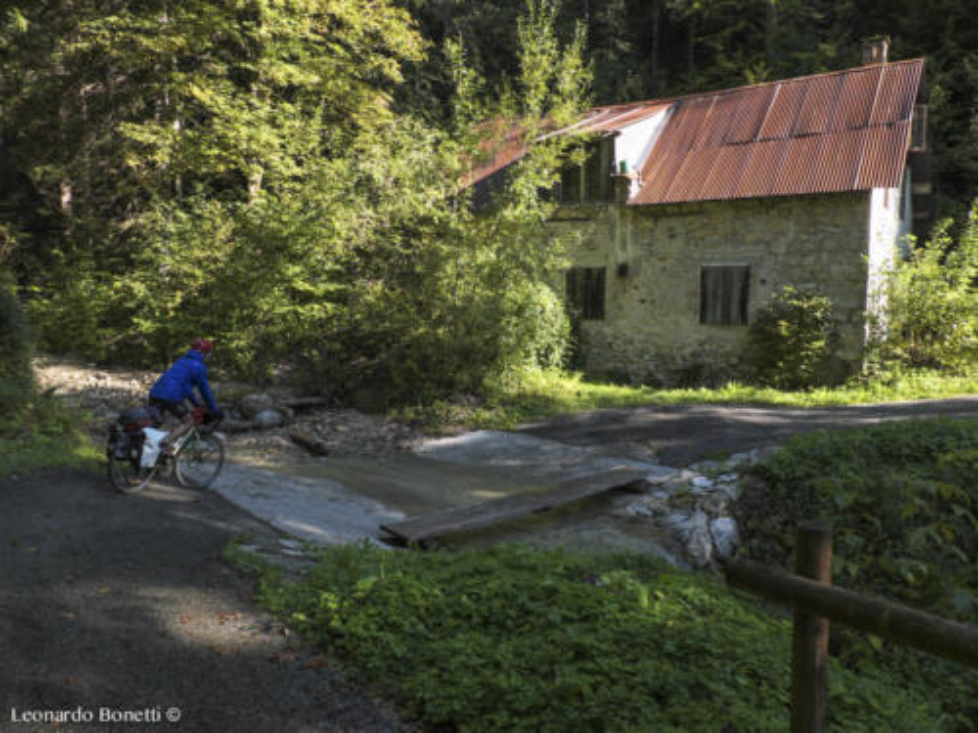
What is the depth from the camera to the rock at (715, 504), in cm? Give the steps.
Edges: (701, 502), (729, 502)
True size parallel to the image plane ≈ 28.6 cm
Apparent size = 729 − 701 = 28 px
Focal length ≈ 660 px
Distance from the camera = focal length × true size / apparent size = 660 × 28.6 / 28 = 674.1 cm
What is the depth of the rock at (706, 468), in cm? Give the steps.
Edges: (692, 470), (722, 463)
True size parallel to the image plane ≈ 36.5 cm
Apparent size = √((722 − 692)² + (470 − 463)²) = 31 px
Distance from the camera = focal length × true size / apparent size = 660 × 36.5 / 31 = 777.1 cm
